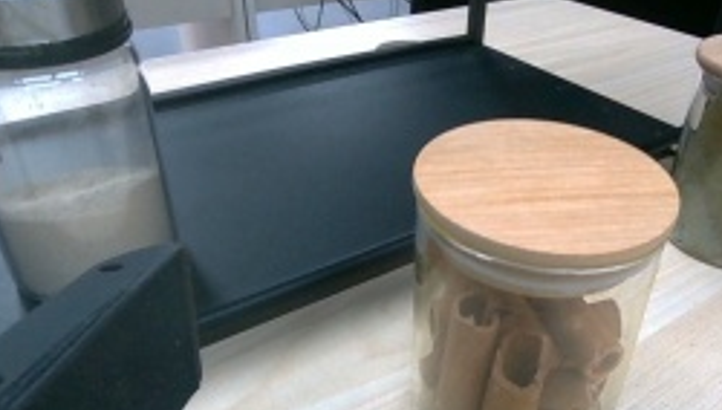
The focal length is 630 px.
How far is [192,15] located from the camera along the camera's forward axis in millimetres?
1605

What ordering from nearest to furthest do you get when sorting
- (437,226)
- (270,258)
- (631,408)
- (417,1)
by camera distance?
(437,226) < (631,408) < (270,258) < (417,1)

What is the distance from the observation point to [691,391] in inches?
7.23

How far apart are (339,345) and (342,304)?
0.067 ft

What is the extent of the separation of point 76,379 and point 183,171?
0.241 meters

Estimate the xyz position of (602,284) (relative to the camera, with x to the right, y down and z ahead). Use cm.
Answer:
(5.0, 1.6, 12.5)

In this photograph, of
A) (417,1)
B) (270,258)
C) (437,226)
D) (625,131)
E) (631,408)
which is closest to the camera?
(437,226)

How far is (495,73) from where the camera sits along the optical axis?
41.6 cm

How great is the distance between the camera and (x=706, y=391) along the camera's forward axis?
0.600 feet

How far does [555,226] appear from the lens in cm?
12.8

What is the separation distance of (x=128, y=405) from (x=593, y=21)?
0.596 meters

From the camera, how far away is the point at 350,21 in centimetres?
176.0

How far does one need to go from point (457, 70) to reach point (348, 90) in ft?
0.270

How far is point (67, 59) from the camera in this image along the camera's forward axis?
0.182m

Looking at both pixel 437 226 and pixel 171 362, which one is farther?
pixel 437 226

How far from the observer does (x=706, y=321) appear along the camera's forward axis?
0.212 m

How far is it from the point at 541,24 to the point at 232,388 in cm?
48.2

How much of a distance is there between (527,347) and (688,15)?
3.091ft

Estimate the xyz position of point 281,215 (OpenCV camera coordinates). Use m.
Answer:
(-0.032, 0.004, 0.265)

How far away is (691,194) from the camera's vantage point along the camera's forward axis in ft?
0.796

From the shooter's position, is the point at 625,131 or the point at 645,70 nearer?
the point at 625,131

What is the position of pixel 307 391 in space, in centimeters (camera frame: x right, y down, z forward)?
(-1.6, 5.7, 19.3)

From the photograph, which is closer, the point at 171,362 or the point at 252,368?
the point at 171,362
